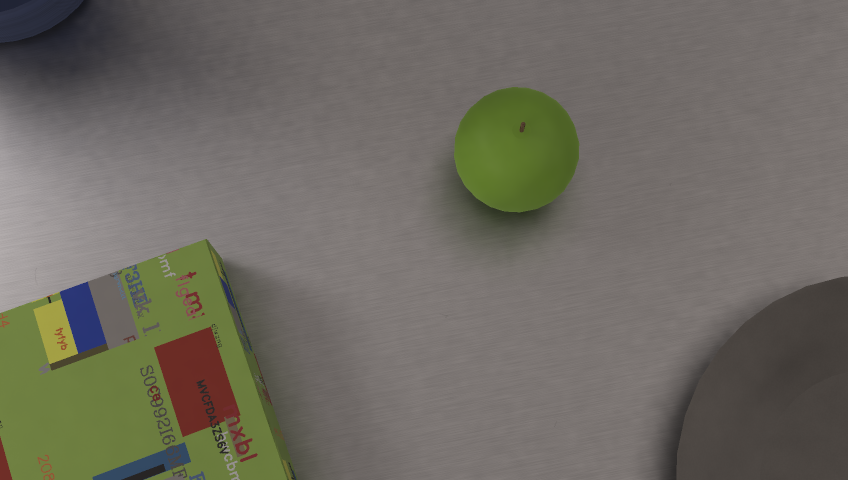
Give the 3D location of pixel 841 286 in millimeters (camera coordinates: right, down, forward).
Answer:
(241, 27, 623)

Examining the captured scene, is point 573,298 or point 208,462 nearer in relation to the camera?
point 208,462

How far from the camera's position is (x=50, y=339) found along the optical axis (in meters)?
0.587

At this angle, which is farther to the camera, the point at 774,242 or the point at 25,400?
the point at 774,242

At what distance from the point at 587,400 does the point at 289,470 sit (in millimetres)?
177

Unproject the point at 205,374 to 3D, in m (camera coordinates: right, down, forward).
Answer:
(-0.118, 0.073, 0.583)

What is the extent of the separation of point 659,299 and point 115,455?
1.058 ft

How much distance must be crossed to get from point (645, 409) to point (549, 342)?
0.067m

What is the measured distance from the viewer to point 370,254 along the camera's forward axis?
65.1cm

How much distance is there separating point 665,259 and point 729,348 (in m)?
0.068

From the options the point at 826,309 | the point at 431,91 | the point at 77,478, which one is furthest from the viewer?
the point at 431,91

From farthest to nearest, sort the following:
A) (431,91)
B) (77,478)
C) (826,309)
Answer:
(431,91) > (826,309) > (77,478)

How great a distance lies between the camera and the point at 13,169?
0.663 m

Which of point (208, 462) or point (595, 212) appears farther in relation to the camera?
point (595, 212)

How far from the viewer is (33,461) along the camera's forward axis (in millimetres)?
571

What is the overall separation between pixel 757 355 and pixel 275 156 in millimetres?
310

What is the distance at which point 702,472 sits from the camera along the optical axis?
602 millimetres

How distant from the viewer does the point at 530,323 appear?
641 mm

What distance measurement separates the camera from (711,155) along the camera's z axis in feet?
2.190

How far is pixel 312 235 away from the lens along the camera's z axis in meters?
0.654

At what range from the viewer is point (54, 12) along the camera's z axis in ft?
2.202

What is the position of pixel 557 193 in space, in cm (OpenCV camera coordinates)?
(7.7, -2.7, 62.1)

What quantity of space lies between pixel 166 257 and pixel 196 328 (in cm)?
4.4
